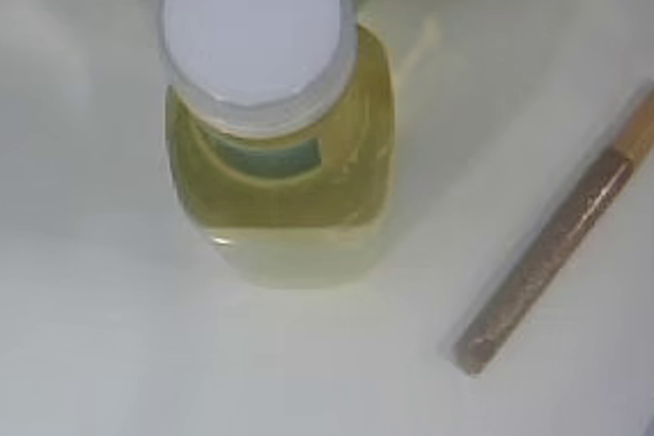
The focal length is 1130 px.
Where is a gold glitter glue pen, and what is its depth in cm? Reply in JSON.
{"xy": [604, 180], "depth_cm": 41.6}
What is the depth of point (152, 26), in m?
0.44
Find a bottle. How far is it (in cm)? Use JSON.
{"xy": [278, 76], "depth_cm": 22.6}
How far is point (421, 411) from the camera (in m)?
0.42
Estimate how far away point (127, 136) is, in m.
0.43
